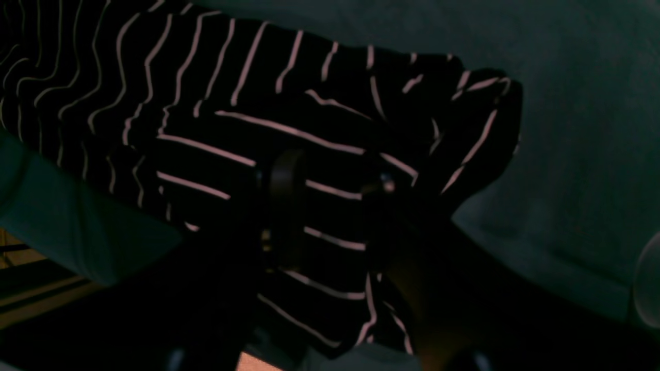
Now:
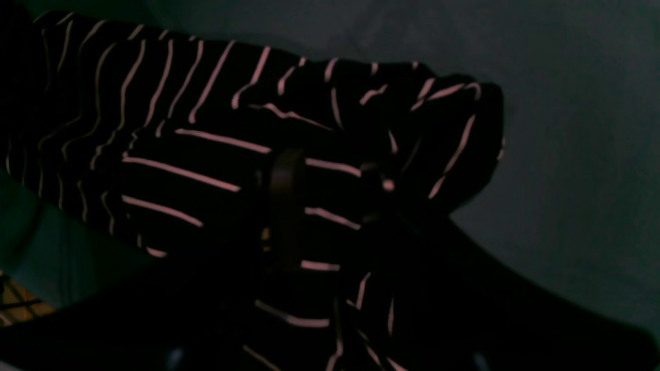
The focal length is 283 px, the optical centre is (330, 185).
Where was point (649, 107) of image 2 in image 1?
[602, 105]
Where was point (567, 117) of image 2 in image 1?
[529, 108]
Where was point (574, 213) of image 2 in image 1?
[522, 195]
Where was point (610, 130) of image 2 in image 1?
[565, 123]
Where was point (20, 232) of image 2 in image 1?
[6, 178]
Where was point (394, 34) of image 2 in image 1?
[381, 13]
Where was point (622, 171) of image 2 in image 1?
[569, 161]
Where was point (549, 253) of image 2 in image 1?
[496, 228]
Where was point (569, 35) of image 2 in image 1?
[542, 30]
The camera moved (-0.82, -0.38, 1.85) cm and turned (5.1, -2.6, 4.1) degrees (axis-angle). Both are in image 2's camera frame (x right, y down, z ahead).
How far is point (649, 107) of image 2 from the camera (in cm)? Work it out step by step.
In image 1: (602, 105)
Lens distortion: too large to triangulate
Depth by eye ≈ 19.9 cm
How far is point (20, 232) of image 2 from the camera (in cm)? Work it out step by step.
In image 1: (6, 178)
Lens distortion: too large to triangulate
Depth by eye ≈ 25.5 cm
